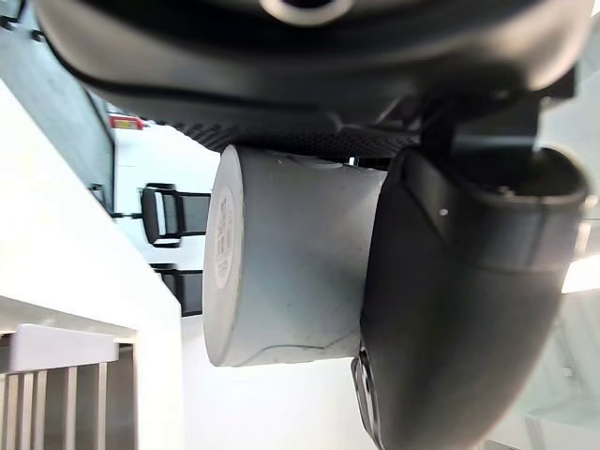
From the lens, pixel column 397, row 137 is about 6.2 centimeters away.
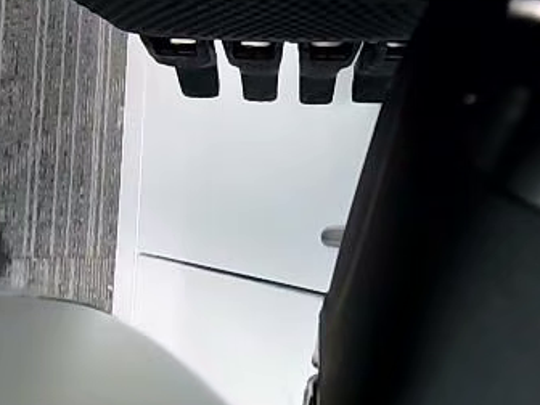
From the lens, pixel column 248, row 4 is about 7.9 centimeters away.
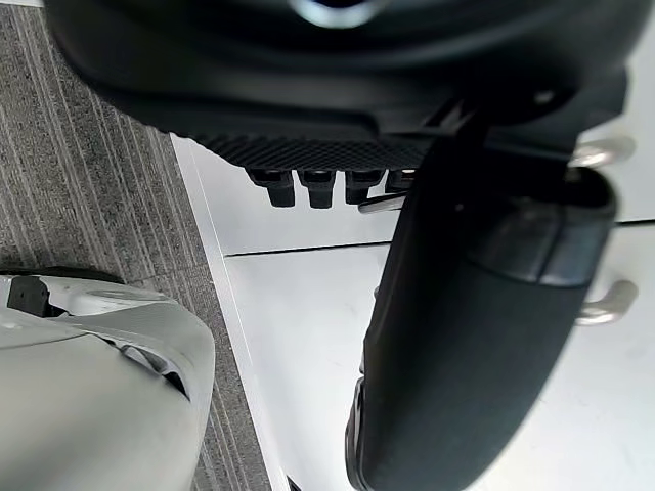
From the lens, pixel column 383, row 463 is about 6.3 centimeters away.
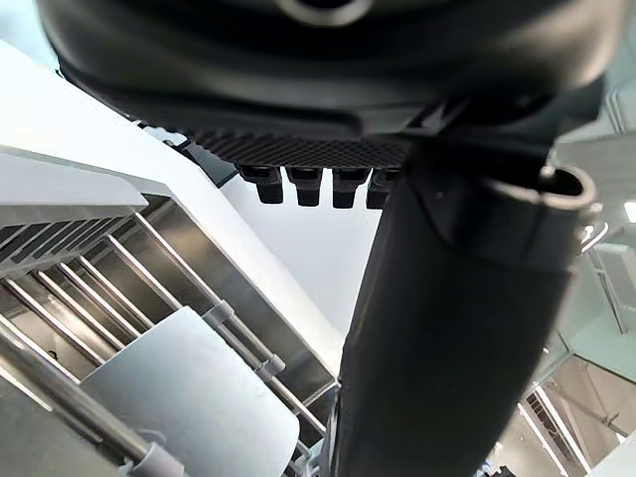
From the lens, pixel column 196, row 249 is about 41.2 centimeters away.
